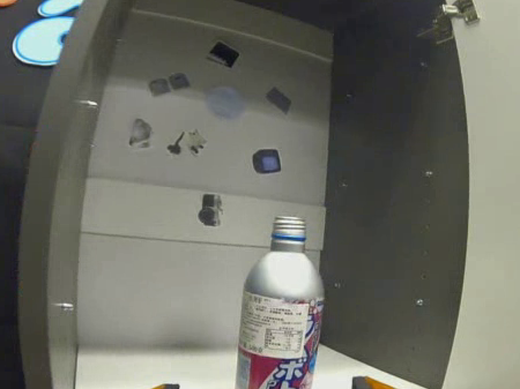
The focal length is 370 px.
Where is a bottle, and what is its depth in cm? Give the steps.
Pixel: (280, 333)
Edges: (240, 322), (320, 329)
Span in the image = sqrt((320 - 240)**2 + (329 - 322)**2) = 80 px
Actual span ~ 5.9 cm
Distance = focal length * actual span / span in the image = 370 * 5.9 / 80 = 27.3 cm
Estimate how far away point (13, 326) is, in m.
0.47
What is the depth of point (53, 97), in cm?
14.5
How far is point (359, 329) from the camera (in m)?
0.47
